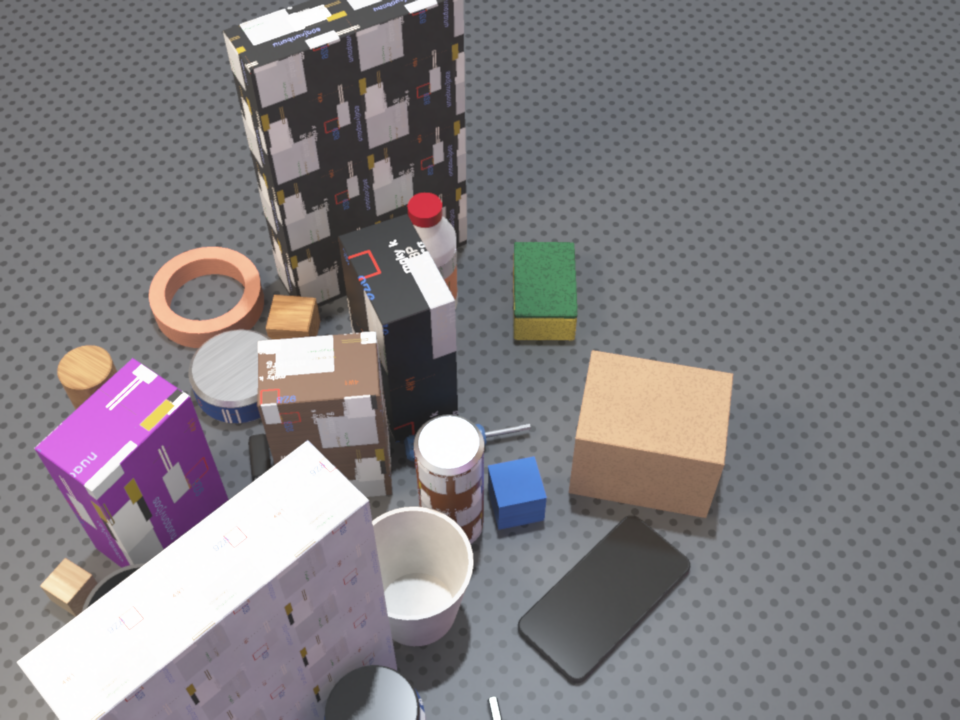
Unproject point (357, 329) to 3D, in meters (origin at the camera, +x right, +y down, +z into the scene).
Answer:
(-0.107, -0.027, 1.005)

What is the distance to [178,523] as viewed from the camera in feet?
3.065

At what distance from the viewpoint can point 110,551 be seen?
931mm

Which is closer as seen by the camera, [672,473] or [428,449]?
[428,449]

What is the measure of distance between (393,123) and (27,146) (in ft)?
1.603

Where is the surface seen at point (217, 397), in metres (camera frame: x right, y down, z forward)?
(-0.230, 0.033, 1.009)

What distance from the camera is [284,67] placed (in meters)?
0.873

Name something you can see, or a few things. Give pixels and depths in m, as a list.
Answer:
- can [228,376]: 1.022 m

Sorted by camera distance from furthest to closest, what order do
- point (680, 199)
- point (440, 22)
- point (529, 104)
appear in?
point (529, 104)
point (680, 199)
point (440, 22)

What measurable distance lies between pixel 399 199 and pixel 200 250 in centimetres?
21.3

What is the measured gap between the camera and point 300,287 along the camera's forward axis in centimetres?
107.4

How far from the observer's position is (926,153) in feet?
4.034

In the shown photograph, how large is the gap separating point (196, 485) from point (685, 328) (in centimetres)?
47.5

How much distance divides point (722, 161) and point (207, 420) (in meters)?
0.599

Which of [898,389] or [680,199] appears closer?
[898,389]

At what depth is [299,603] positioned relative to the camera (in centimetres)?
66.8

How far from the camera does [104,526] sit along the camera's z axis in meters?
0.872

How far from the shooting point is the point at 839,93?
1.284 metres
